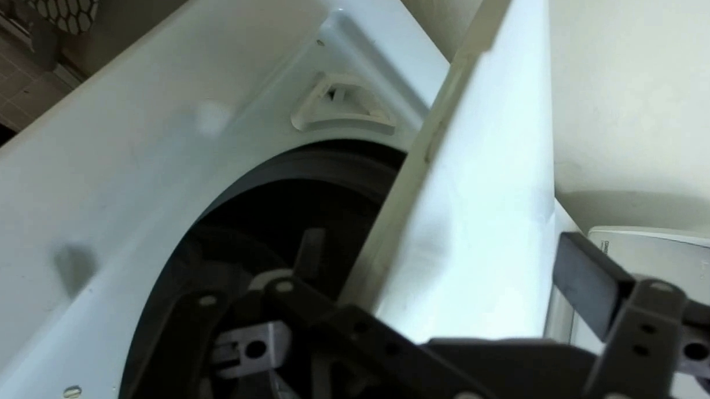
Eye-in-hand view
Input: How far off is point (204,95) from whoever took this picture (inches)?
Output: 12.4in
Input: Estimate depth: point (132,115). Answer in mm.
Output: 281mm
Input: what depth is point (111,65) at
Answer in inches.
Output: 11.1in
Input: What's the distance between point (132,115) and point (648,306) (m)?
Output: 0.293m
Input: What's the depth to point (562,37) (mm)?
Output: 523mm
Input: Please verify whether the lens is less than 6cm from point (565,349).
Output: no
